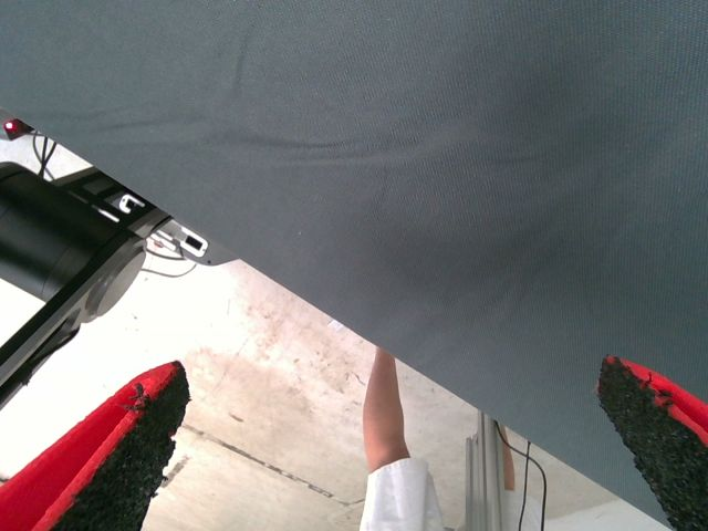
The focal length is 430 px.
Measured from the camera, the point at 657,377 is 3.3 inches away.
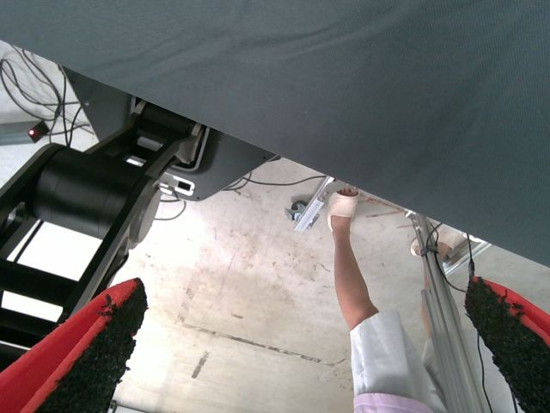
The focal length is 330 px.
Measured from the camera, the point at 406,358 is 31.9 inches away.
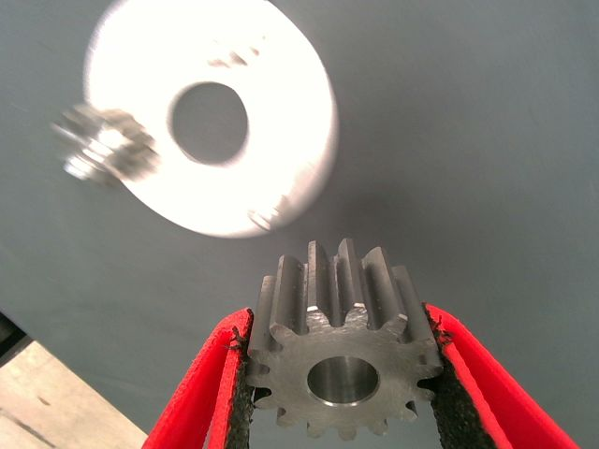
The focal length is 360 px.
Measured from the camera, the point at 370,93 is 7.2 inches away.
